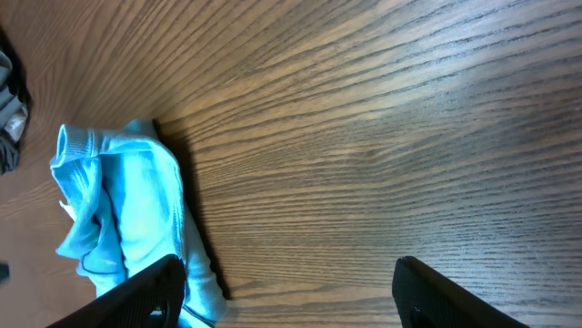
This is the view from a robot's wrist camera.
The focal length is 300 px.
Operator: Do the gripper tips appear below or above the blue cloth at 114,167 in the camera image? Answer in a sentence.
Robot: The gripper tips appear below the blue cloth at 114,167 in the camera image.
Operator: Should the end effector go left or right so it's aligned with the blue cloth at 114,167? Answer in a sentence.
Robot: Relative to the gripper, the blue cloth at 114,167 is on the left.
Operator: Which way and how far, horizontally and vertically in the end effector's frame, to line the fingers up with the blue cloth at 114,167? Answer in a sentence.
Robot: It's 15.8 cm to the left and 4.2 cm down in the gripper's frame.
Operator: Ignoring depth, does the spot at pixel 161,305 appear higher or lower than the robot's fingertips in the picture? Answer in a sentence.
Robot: The spot at pixel 161,305 is lower in the picture.
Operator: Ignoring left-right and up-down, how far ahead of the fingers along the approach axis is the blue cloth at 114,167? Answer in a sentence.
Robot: The forward offset of the blue cloth at 114,167 from the gripper's fingertips along the gripper's pointing direction is 16.6 cm.
